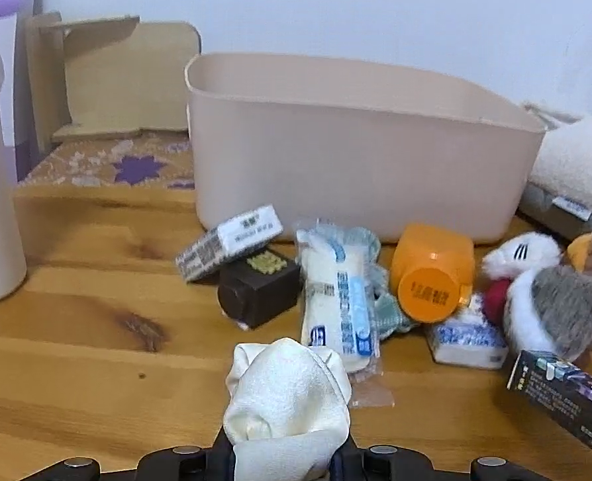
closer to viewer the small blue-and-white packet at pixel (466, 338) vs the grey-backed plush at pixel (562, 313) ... the grey-backed plush
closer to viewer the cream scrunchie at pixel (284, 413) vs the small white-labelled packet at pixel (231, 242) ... the cream scrunchie
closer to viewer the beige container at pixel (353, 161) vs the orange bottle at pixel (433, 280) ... the orange bottle
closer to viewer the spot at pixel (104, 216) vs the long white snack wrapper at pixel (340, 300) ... the long white snack wrapper at pixel (340, 300)
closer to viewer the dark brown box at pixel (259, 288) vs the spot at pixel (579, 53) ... the dark brown box at pixel (259, 288)
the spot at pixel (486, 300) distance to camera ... 311 mm
